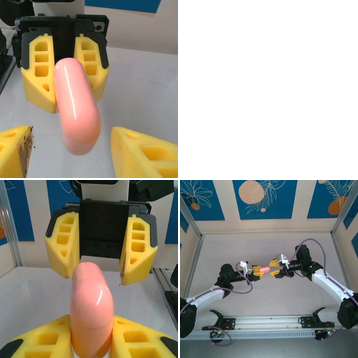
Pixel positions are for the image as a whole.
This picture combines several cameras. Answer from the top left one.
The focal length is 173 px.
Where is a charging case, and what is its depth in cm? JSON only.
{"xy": [76, 107], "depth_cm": 9.4}
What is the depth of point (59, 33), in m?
0.172
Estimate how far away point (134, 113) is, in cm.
44.3
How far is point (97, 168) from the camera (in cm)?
33.2
